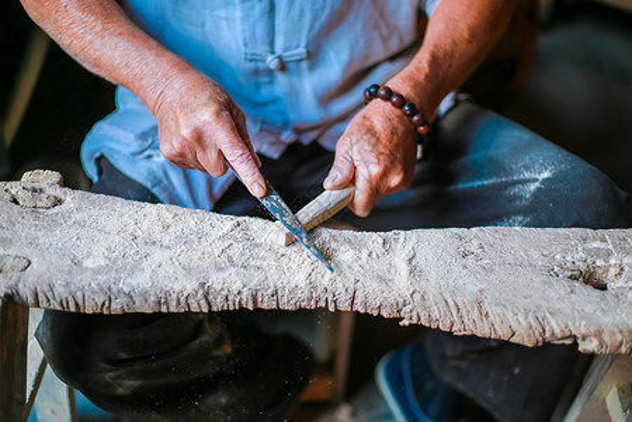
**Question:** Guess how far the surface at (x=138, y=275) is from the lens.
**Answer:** About 79.6 cm

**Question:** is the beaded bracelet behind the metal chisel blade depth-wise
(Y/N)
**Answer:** Y

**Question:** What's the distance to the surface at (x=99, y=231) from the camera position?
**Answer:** About 83.1 cm

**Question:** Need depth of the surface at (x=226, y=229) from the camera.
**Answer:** About 84.8 cm

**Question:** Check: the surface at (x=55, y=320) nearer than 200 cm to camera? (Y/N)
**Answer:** Y

